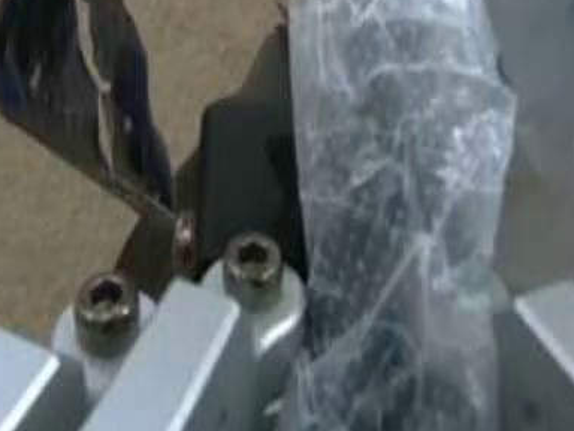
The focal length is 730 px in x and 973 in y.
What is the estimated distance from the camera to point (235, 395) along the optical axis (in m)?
0.091

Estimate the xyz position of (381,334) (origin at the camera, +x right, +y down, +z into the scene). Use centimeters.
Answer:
(1.2, 1.1, 9.7)

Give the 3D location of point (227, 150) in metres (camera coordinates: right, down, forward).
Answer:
(-0.010, -0.008, 0.121)

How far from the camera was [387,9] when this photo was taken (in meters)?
0.098

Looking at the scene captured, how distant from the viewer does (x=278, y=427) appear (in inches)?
4.01

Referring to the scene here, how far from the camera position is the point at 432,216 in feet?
0.313

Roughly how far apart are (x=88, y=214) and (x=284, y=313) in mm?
315

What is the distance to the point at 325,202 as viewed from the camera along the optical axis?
0.102 m

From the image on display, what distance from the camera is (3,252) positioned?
0.376 meters

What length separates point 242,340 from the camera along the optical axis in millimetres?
92

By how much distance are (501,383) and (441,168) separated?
21 millimetres

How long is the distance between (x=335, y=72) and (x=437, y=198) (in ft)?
0.061

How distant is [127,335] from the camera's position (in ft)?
0.314

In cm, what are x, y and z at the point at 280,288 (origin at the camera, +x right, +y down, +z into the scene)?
(-0.1, 0.7, 10.2)

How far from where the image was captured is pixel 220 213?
4.49 inches
